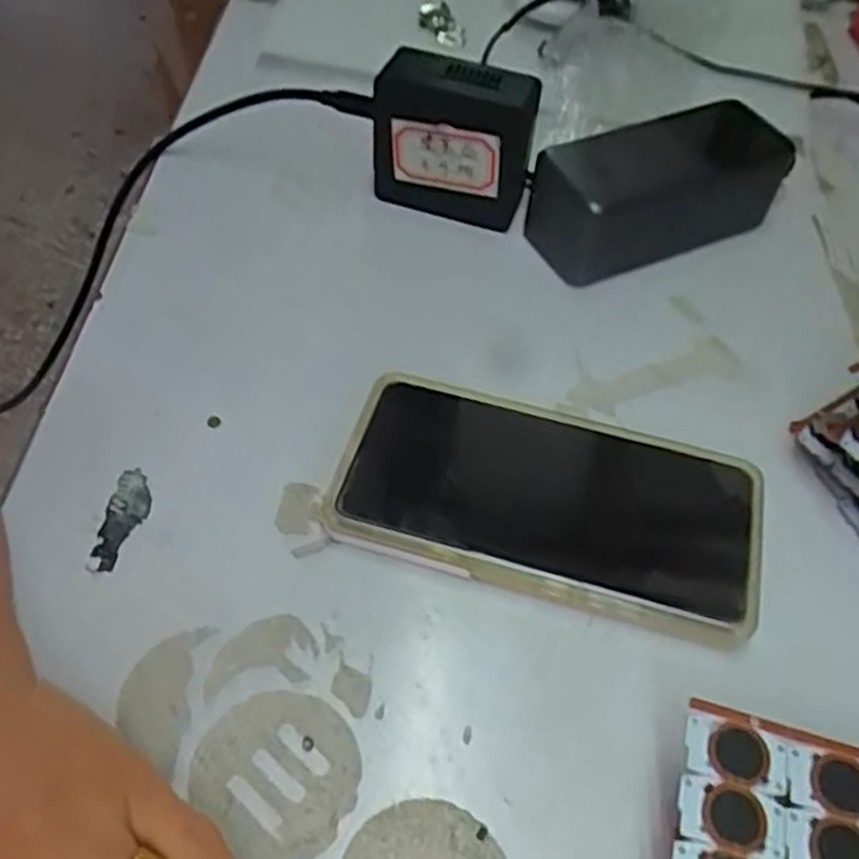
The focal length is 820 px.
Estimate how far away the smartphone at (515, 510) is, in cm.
33.0
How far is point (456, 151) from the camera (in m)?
0.41
